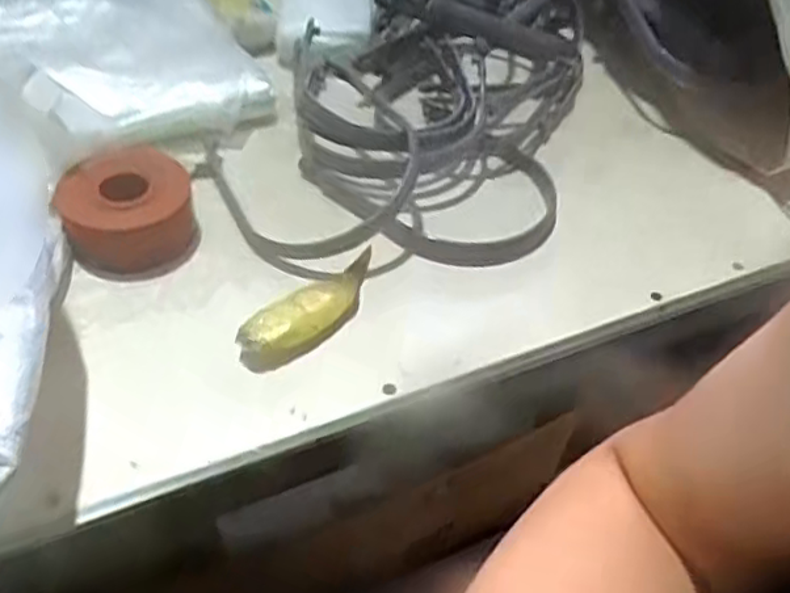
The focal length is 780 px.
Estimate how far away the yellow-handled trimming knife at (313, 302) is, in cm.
57.9
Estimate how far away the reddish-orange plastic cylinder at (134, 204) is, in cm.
61.3
